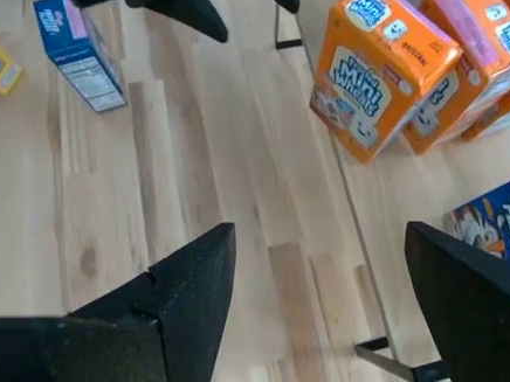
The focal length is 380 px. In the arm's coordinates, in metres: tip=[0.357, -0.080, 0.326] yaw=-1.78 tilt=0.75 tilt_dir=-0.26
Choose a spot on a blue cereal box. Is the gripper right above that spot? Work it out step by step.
Blue cereal box: pixel (73, 41)
Going straight down, the gripper lands at: (284, 303)
Gap right in the image: about -0.216 m
Gap up in the image: about 0.236 m
Image right, in the arm's axes = (cos(yaw), sin(yaw)) = (cos(-1.78), sin(-1.78)) = (-0.208, -0.978)
Image up, in the arm's axes = (-sin(yaw), cos(yaw)) = (0.978, -0.208)
Move = gap right * image right + gap up * image up = -0.216 * (-0.208, -0.978) + 0.236 * (0.978, -0.208) = (0.276, 0.162) m
New position = tip + move = (0.357, -0.080) + (0.276, 0.162) = (0.633, 0.082) m
Length of the move = sqrt(0.276^2 + 0.162^2) = 0.320 m
Lined up (within 0.02 m)? 0.320 >= 0.02, so no
